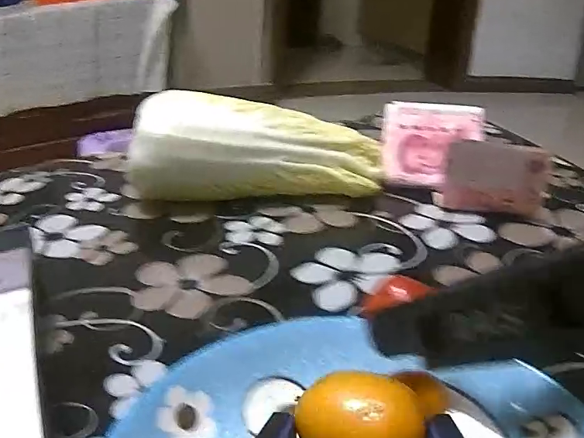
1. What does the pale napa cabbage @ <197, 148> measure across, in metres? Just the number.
0.073
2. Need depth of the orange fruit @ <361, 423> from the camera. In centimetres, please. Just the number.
13.8
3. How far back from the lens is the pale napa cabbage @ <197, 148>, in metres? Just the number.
0.401
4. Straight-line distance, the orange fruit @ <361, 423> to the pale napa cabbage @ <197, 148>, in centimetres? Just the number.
31.9
